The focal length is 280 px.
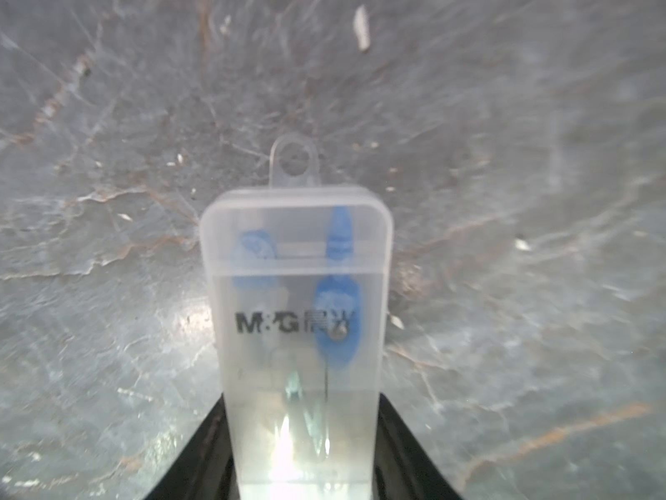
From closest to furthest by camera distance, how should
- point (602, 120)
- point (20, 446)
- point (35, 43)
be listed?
point (35, 43) < point (602, 120) < point (20, 446)

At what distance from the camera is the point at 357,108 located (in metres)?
0.08

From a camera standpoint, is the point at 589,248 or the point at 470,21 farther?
the point at 589,248

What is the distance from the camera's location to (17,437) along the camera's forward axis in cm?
11.8

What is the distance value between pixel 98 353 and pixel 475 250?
0.15 m

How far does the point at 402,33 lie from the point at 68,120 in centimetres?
10.0

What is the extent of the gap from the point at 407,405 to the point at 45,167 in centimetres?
15.9

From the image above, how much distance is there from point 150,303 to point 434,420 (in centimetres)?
12.9

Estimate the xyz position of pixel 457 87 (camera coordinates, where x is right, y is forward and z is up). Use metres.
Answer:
(0.035, 0.084, 0.043)

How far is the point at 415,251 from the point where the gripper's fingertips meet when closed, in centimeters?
6.3

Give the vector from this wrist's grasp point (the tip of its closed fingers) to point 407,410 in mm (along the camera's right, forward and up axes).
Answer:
(42, 33, -15)

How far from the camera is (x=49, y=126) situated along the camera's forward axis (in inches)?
2.98

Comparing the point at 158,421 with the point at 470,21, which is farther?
the point at 158,421

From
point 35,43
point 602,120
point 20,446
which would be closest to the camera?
point 35,43

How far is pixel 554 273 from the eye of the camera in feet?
0.35

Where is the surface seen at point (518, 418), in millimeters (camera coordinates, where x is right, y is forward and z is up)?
(80, 134, -69)

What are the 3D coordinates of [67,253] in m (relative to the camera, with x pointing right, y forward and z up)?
(-0.095, 0.090, -0.001)

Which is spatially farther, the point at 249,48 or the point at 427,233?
the point at 427,233

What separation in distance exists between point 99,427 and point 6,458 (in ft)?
0.19

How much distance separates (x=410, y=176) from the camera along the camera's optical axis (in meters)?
0.09

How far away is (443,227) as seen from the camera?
9.9cm

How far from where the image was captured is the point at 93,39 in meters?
0.07

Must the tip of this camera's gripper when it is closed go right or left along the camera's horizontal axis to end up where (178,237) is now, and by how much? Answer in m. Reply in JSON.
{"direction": "left", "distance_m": 0.043}

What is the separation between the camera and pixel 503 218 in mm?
99

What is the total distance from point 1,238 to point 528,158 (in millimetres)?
177

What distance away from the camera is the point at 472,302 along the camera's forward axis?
4.34 inches

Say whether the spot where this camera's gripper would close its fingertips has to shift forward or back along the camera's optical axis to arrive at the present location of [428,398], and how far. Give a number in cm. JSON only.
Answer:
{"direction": "forward", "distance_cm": 3.1}
